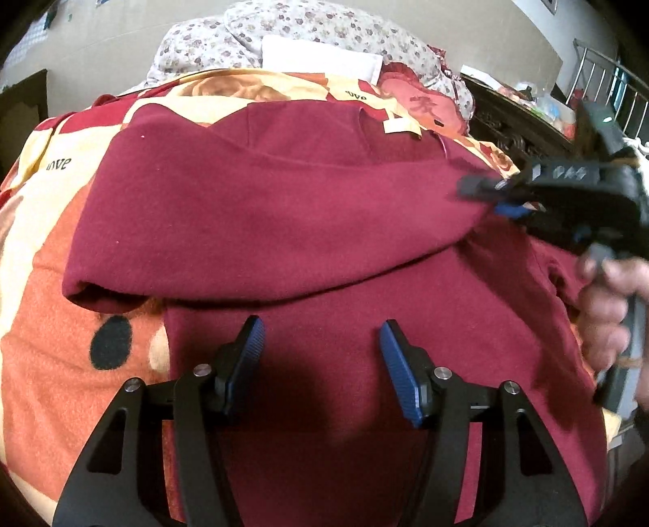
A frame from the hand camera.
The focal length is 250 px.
Question: What is the true 3D distance from point (x=374, y=412) to point (x=389, y=180)?
Answer: about 6.2 inches

Question: I want to know how far point (x=380, y=381) is from point (x=316, y=423).
Answer: about 1.4 inches

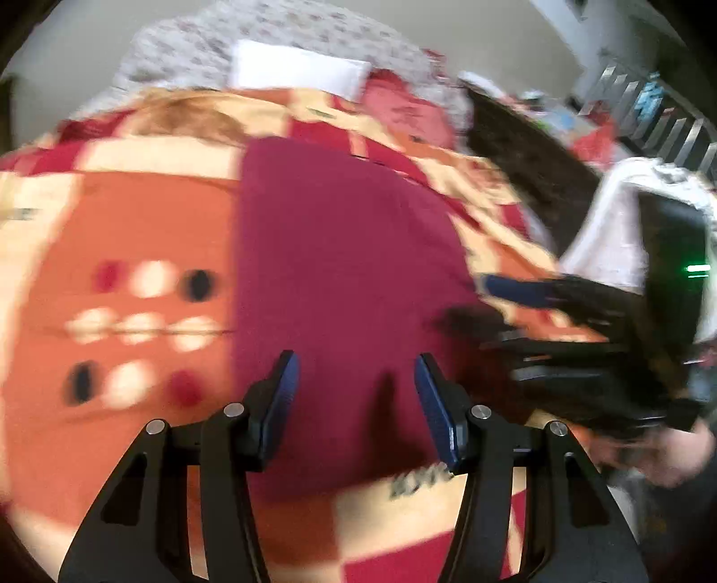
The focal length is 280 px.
Question: What is the true 3D distance from point (x=338, y=474) to point (x=417, y=67)?
Answer: about 45.8 inches

Question: I want to know how far point (x=416, y=65) is from point (x=430, y=480).
Answer: about 45.6 inches

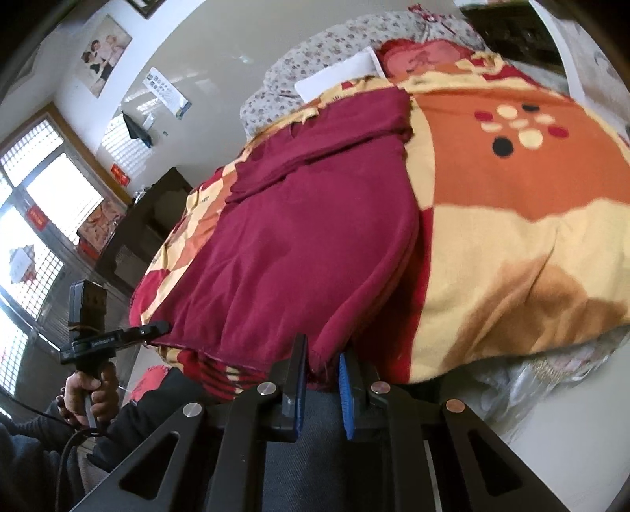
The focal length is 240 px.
Question: What is the true 3D distance from point (x=237, y=223) to point (x=210, y=425)?
Answer: about 13.7 inches

Question: I want to know how far point (x=375, y=166) is from point (x=175, y=212).
Answer: about 93.2 inches

